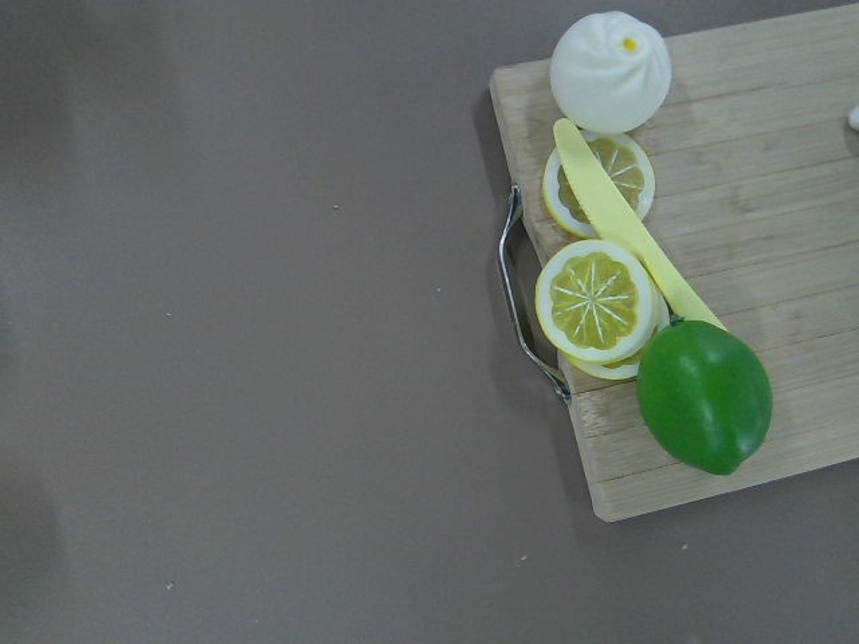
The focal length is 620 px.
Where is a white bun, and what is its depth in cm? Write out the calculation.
Position in the image: (611, 69)
Opposite edges: (551, 81), (670, 63)
Span in the image = √((670 − 551)² + (81 − 63)²) = 120 px
Real span ≈ 5.8 cm
Depth = focal length × real span / span in the image = 620 × 5.8 / 120 = 30.0 cm
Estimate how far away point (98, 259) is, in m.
0.326
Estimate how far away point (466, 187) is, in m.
0.340
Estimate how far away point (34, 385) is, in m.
0.318
